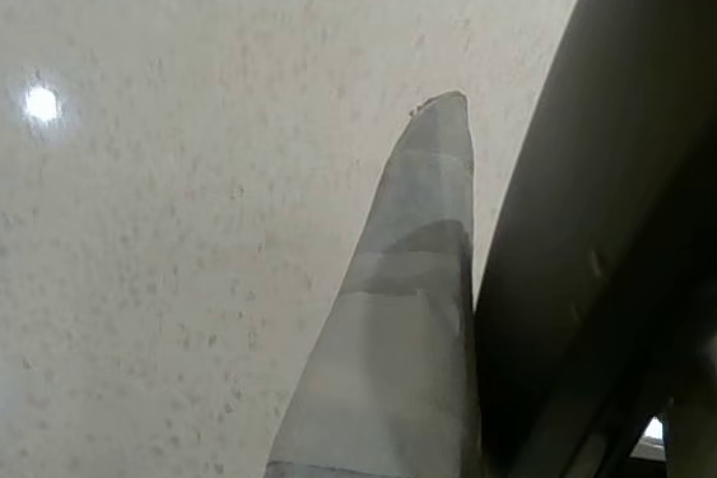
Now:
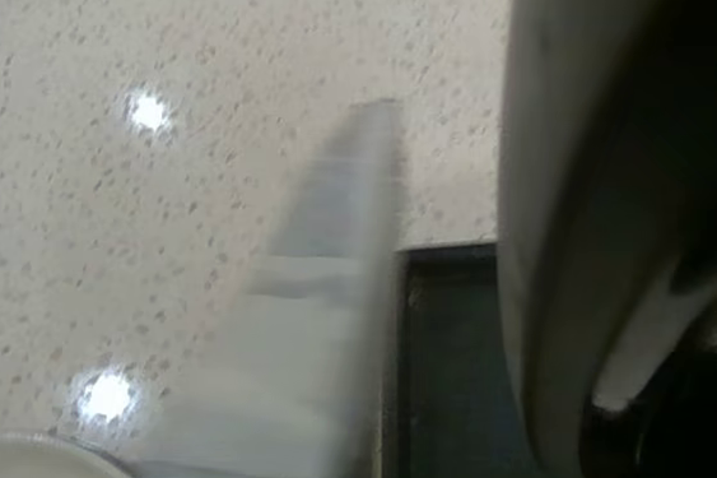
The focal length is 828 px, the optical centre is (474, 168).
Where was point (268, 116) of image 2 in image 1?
[287, 257]
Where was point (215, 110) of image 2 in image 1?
[239, 242]
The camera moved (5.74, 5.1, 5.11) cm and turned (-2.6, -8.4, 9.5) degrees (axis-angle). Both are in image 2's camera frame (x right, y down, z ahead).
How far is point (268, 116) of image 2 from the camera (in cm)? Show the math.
Same point in image 1: (287, 257)
Lens distortion: small
Corrected for the turn = (287, 257) rotated by (2.6, 8.4, -9.5) degrees = (425, 237)
Disparity in x = 425 − 268 = 157 px
Pixels from centre = 425 − 474 = -49 px
Depth = (focal length × move right − pixels from centre × move ahead) / disparity = (828 × 5.74 − (-49) × 5.11) / 157 = (4752.72 − (-250.39)) / 157 = 5003.11 / 157 = 31.9 cm
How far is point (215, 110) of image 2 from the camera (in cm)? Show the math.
Same point in image 1: (239, 242)
Lens distortion: small
Corrected for the turn = (239, 242) rotated by (2.6, 8.4, -9.5) degrees = (378, 229)
Disparity in x = 378 − 215 = 163 px
Pixels from centre = 378 − 474 = -96 px
Depth = (focal length × move right − pixels from centre × move ahead) / disparity = (828 × 5.74 − (-96) × 5.11) / 163 = (4752.72 − (-490.56)) / 163 = 5243.28 / 163 = 32.2 cm
